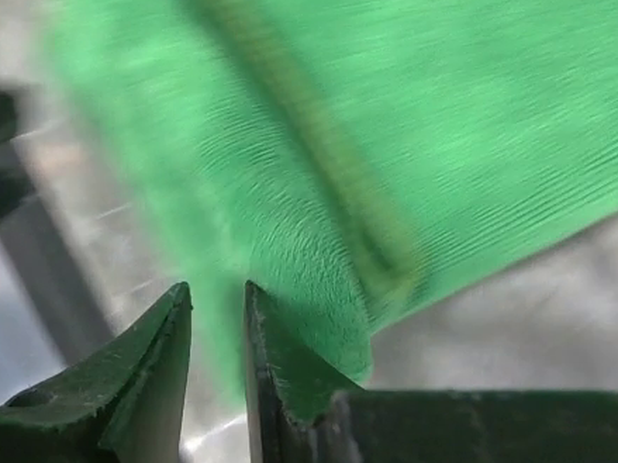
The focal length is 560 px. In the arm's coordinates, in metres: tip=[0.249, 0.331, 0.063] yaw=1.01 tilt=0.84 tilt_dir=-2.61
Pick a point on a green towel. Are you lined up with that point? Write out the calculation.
Green towel: at (359, 99)
Going straight down, the gripper lands at: (245, 280)
Gap right in the picture ≈ 0.011 m
Gap up in the picture ≈ 0.048 m
Picture right, in the arm's axes = (cos(yaw), sin(yaw)) = (cos(1.01), sin(1.01)) = (0.532, 0.847)
Picture up, in the arm's axes = (-sin(yaw), cos(yaw)) = (-0.847, 0.532)
Move = gap right × picture right + gap up × picture up = 0.011 × (0.532, 0.847) + 0.048 × (-0.847, 0.532) = (-0.035, 0.035) m
Target = tip + move = (0.249, 0.331) + (-0.035, 0.035) = (0.214, 0.366) m
Length of the move = √((-0.035)² + 0.035²) = 0.049 m
Lined up (within 0.02 m)? 0.049 ≥ 0.02, so no
